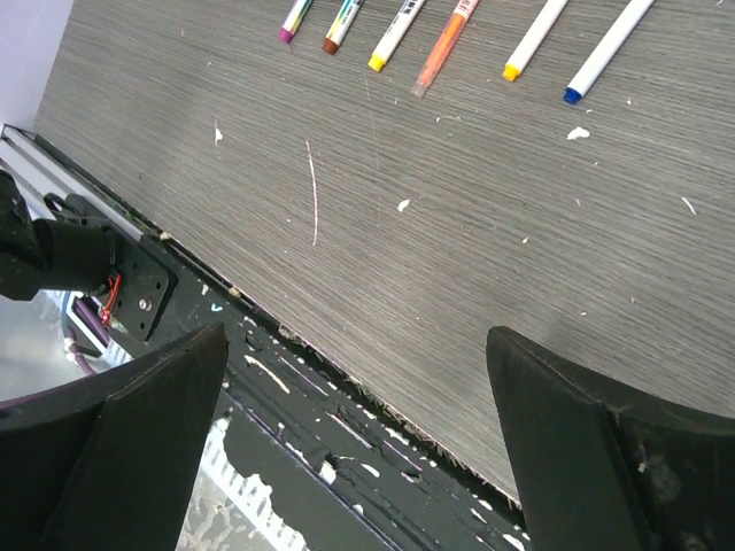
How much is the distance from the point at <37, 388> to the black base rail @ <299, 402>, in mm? 365 millimeters
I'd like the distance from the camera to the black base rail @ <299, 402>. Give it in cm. 31.9 centimeters
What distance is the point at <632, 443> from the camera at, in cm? 7.0 centimeters
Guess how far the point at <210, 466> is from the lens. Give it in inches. 13.9 inches
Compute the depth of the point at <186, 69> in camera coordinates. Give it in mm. 409 millimeters
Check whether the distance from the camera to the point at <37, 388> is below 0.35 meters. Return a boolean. false
